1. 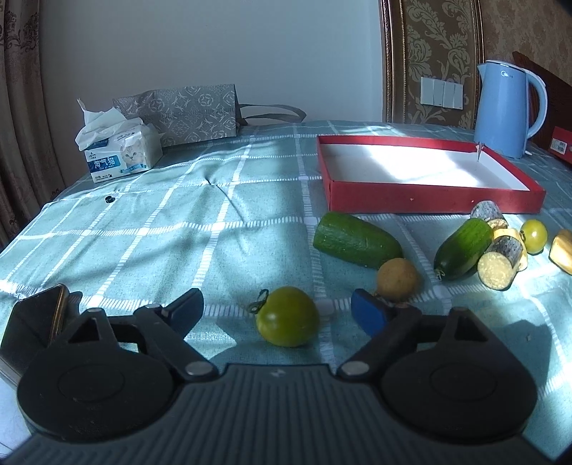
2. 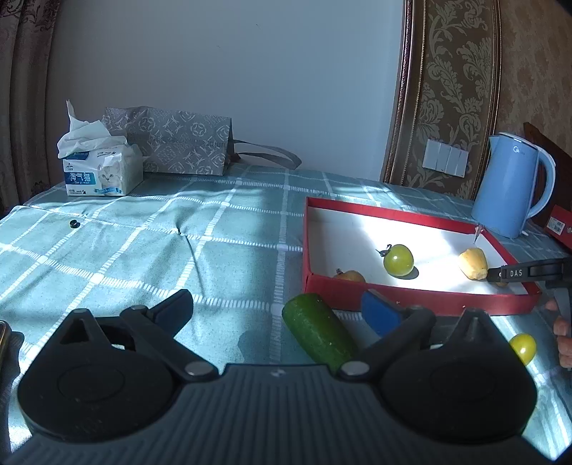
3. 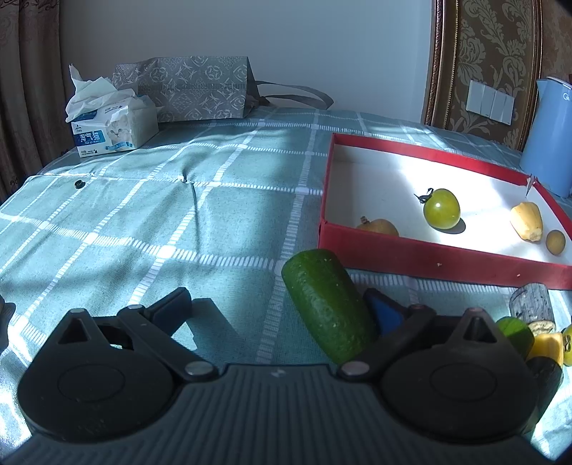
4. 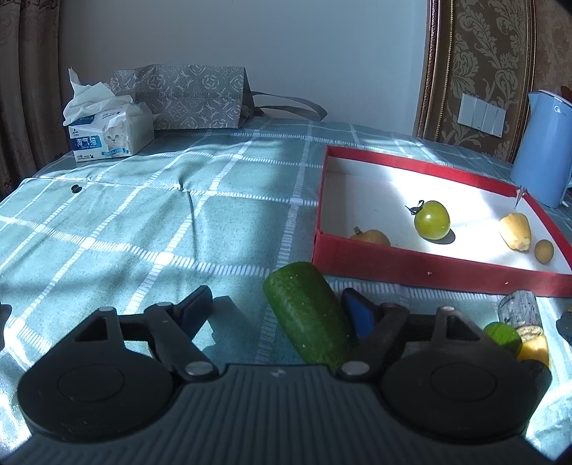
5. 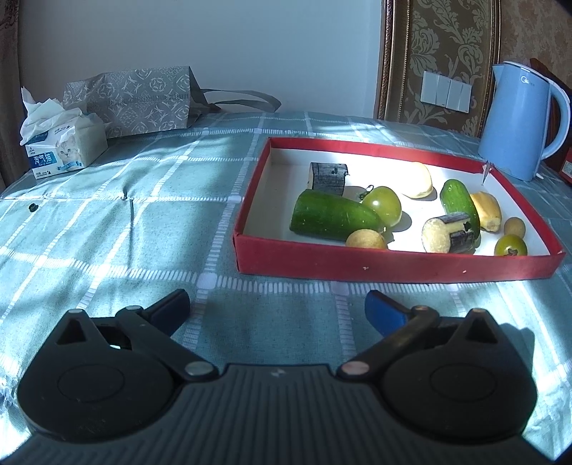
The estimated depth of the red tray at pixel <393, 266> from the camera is 6 inches.
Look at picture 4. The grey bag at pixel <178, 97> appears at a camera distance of 17 inches.
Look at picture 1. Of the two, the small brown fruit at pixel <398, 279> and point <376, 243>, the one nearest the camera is the small brown fruit at pixel <398, 279>.
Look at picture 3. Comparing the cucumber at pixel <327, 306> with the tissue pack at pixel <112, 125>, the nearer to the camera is the cucumber.
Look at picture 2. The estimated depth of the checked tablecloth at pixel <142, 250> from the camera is 11 inches.
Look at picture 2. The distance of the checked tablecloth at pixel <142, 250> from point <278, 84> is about 25 inches.
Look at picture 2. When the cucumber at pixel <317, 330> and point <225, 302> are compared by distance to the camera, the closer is the cucumber at pixel <317, 330>.
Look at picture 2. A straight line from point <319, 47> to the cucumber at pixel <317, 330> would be 30 inches long.
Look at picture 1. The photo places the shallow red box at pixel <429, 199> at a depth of 9 inches.
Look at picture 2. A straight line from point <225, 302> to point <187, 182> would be 13 inches long.
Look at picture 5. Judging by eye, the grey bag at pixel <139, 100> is 16 inches from the camera.
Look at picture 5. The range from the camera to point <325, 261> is 6 inches.
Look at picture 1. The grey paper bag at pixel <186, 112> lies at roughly 20 inches from the camera.
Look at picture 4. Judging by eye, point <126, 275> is 7 inches from the camera.
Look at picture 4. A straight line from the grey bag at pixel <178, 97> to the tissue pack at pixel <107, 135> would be 6 inches long.
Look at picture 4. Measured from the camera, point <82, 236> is 8 inches away.
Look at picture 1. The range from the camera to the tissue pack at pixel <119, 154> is 16 inches.
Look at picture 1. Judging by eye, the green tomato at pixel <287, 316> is 5 inches from the camera.
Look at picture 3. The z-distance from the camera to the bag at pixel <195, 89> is 17 inches.
